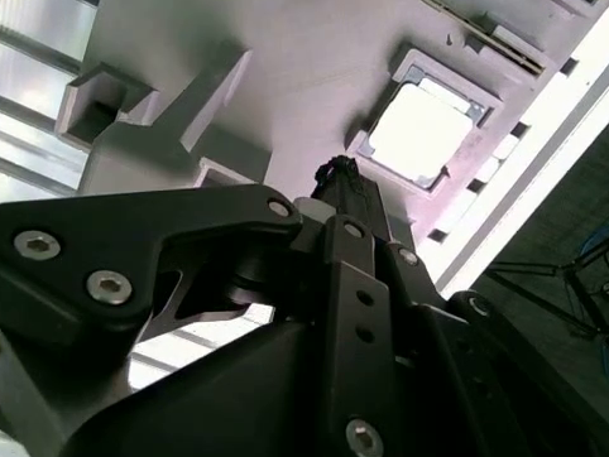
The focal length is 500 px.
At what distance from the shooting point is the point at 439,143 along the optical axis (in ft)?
0.85

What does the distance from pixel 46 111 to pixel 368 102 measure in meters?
0.18

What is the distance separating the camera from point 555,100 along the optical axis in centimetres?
26.6

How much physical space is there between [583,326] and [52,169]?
3.433 feet

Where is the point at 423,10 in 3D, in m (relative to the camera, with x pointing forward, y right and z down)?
(0.241, 0.058, -0.106)

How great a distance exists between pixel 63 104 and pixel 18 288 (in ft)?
0.63

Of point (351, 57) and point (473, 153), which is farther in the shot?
point (473, 153)

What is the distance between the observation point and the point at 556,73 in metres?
0.26

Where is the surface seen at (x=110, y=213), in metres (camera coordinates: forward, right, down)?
(0.090, -0.035, -0.003)

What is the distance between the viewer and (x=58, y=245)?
78 millimetres

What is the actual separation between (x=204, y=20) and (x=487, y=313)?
203 millimetres

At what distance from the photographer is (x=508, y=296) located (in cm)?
137.6

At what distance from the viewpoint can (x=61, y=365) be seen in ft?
0.24

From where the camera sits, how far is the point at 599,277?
127.9 cm

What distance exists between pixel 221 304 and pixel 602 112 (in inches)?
9.92

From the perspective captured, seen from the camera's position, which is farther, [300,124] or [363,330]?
[300,124]

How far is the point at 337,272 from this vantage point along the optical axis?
0.10m

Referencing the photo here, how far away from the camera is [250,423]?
69 millimetres

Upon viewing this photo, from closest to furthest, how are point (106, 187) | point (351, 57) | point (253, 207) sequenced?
point (253, 207)
point (106, 187)
point (351, 57)

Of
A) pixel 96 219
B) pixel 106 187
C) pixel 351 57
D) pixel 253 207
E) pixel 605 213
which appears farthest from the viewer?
pixel 605 213

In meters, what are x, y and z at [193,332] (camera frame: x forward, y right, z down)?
(0.374, -0.082, 0.077)

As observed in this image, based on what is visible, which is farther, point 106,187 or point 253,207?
point 106,187

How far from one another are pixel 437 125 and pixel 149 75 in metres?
0.15
